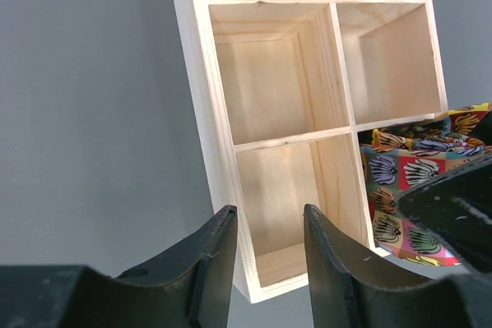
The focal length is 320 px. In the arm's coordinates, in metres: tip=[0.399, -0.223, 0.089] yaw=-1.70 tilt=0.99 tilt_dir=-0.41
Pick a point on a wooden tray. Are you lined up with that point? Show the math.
Wooden tray: at (304, 60)
Where the gripper would land if lowered vertically: (230, 207)
Error right in the image ≈ 0.043 m
Error up in the image ≈ 0.096 m
Image right, in the arm's axes = (cos(yaw), sin(yaw)) = (cos(-1.70), sin(-1.70)) = (-0.129, -0.992)
Image up, in the arm's axes = (-sin(yaw), cos(yaw)) = (0.992, -0.129)
Move = error right · image right + error up · image up = 0.043 · (-0.129, -0.992) + 0.096 · (0.992, -0.129) = (0.090, -0.055) m
Goal = tip + move = (0.399, -0.223) + (0.090, -0.055) = (0.489, -0.278) m
Distance to move = √(0.090² + (-0.055)²) = 0.105 m
Lined up (within 0.02 m)? 0.105 ≥ 0.02, so no
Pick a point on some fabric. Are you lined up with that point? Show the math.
Fabric: at (403, 154)
Where the gripper would land if lowered vertically: (230, 207)
Error right in the image ≈ 0.074 m
Error up in the image ≈ 0.029 m
Image right, in the arm's axes = (cos(yaw), sin(yaw)) = (cos(-1.70), sin(-1.70)) = (-0.129, -0.992)
Image up, in the arm's axes = (-sin(yaw), cos(yaw)) = (0.992, -0.129)
Move = error right · image right + error up · image up = 0.074 · (-0.129, -0.992) + 0.029 · (0.992, -0.129) = (0.019, -0.077) m
Goal = tip + move = (0.399, -0.223) + (0.019, -0.077) = (0.418, -0.300) m
Distance to move = √(0.019² + (-0.077)²) = 0.079 m
Lined up (within 0.02 m)? 0.079 ≥ 0.02, so no
